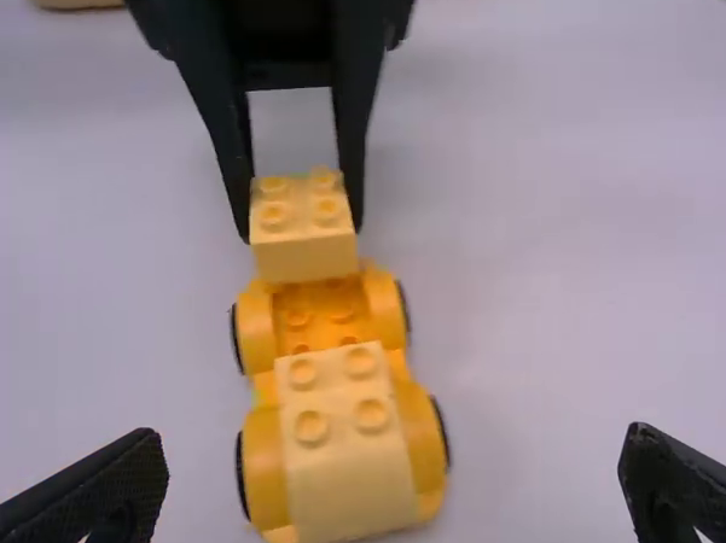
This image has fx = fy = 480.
fingertips to the small yellow block at pixel (302, 228) (cm; positive means left and down and forward): (+3, -2, +7)
required lateral move for the yellow assembly at pixel (342, 445): left
TCP to the yellow assembly at pixel (342, 445) along tool axis (cm): 2
